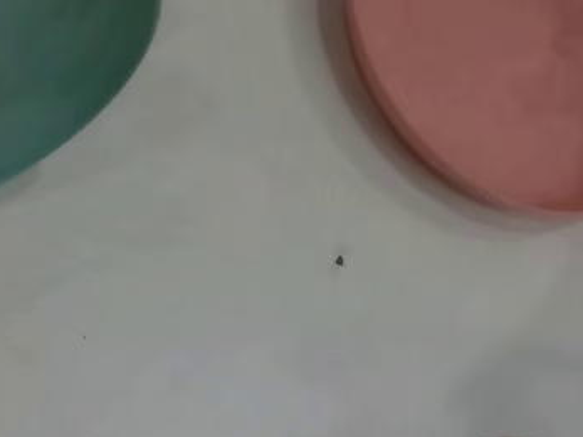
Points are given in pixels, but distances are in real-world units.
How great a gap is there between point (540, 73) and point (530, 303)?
0.424ft

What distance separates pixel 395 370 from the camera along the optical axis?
43.3cm

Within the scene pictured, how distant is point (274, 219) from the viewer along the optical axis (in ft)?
1.425

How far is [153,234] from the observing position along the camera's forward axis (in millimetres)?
407

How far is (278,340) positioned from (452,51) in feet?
0.609

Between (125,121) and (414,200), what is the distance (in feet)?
0.449

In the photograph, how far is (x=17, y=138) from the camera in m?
0.350

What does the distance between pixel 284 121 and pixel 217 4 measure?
0.060m

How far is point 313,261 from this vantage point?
435 millimetres

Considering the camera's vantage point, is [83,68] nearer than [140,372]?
Yes

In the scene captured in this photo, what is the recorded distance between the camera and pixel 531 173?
0.506 meters

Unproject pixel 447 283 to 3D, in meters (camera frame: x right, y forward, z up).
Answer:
(0.071, 0.462, -0.029)

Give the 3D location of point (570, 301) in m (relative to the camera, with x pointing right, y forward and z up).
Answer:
(0.134, 0.491, -0.040)

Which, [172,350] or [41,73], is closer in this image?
[41,73]

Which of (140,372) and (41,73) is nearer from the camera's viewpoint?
(41,73)

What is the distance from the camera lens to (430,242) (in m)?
0.467

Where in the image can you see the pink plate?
(499,34)

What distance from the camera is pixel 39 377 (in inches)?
14.43
